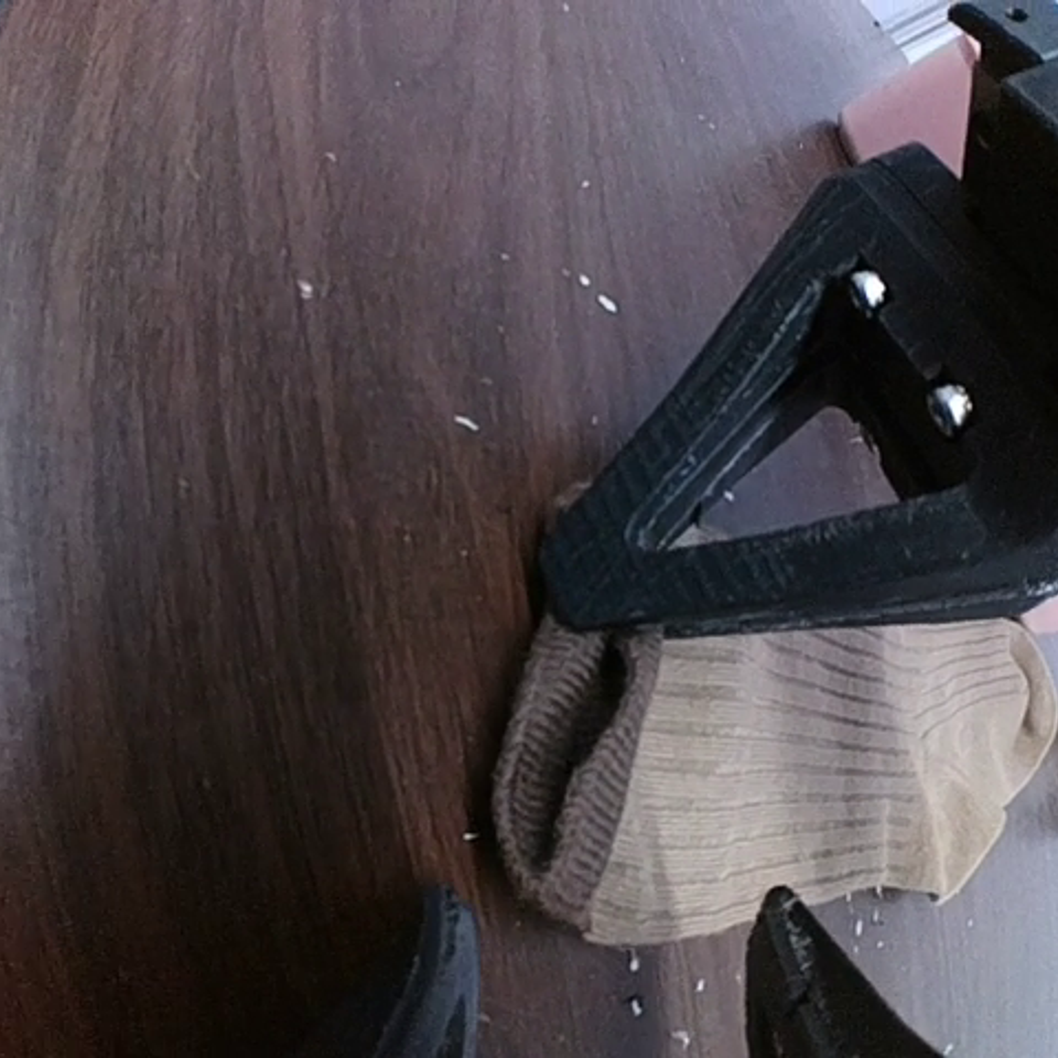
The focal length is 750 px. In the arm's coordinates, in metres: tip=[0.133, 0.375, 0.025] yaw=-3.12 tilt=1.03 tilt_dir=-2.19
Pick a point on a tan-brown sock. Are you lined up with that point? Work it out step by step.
Tan-brown sock: pixel (682, 776)
Where the gripper would land if lowered vertically: (539, 911)
Error right in the image ≈ 0.034 m
Error up in the image ≈ 0.020 m
Image right, in the arm's axes = (cos(yaw), sin(yaw)) = (cos(-3.12), sin(-3.12)) = (-1.000, -0.022)
Image up, in the arm's axes = (-sin(yaw), cos(yaw)) = (0.022, -1.000)
Move = error right × image right + error up × image up = 0.034 × (-1.000, -0.022) + 0.020 × (0.022, -1.000) = (-0.034, -0.021) m
Goal = tip + move = (0.133, 0.375) + (-0.034, -0.021) = (0.099, 0.354) m
Length of the move = √((-0.034)² + (-0.021)²) = 0.040 m
Lined up (within 0.02 m)? 0.040 ≥ 0.02, so no
